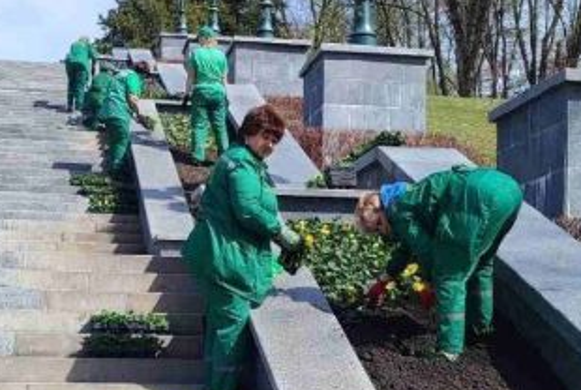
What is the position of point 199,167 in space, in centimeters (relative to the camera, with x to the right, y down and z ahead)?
(-104, -31, 1339)

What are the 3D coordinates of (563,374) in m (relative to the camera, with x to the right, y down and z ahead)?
(1.55, 1.02, 6.74)

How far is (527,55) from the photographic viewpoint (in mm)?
48361

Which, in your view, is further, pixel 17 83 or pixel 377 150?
pixel 17 83

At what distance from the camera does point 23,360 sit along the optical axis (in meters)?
7.37

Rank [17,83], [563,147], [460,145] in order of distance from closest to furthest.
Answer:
1. [563,147]
2. [460,145]
3. [17,83]

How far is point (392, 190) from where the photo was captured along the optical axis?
23.2ft

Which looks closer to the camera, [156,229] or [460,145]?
[156,229]

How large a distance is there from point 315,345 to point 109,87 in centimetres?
761

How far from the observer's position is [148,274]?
9.06m

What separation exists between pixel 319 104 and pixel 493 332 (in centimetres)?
1014

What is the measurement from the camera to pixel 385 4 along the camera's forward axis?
159ft

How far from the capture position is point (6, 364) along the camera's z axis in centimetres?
731

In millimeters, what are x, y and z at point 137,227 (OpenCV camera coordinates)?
(-1450, 311, 11116)

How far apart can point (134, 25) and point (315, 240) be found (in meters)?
43.1

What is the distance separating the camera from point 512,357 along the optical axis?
720cm

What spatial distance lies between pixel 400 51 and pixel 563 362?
436 inches

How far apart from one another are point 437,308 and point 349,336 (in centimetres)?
63

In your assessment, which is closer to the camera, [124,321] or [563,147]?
[124,321]

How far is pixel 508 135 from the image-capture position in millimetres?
10787

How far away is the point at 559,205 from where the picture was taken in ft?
31.3

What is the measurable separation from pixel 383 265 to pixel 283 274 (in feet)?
3.13

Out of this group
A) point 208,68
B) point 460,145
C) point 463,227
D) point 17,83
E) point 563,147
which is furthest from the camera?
point 17,83
